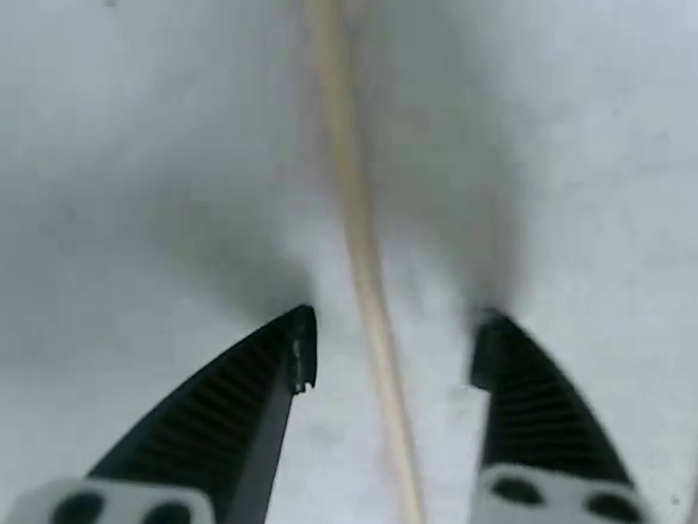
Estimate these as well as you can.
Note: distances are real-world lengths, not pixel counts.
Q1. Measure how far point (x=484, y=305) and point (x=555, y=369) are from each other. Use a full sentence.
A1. Taking depth into account, point (x=484, y=305) and point (x=555, y=369) are 2.4 cm apart.

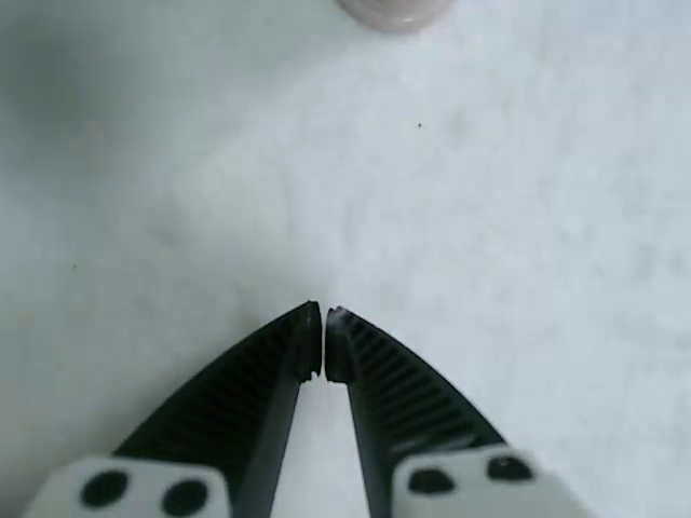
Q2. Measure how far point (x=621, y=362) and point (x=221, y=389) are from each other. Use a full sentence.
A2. Taking depth into account, point (x=621, y=362) and point (x=221, y=389) are 11.6 cm apart.

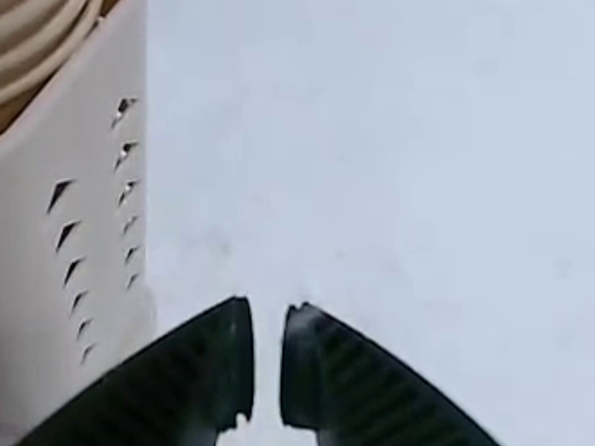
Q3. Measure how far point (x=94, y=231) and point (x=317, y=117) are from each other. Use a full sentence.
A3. Taking depth into account, point (x=94, y=231) and point (x=317, y=117) are 17.9 cm apart.

